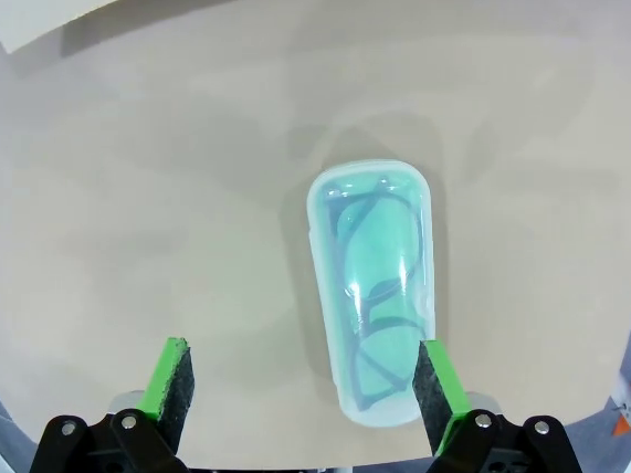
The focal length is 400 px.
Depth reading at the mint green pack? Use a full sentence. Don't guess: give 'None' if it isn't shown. The camera is separated from the mint green pack by 20.9 cm.
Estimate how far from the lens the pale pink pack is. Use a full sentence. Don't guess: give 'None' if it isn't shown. None
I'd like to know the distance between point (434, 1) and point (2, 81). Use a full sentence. A straight line from point (434, 1) to point (2, 81) would be 27.3 cm long.
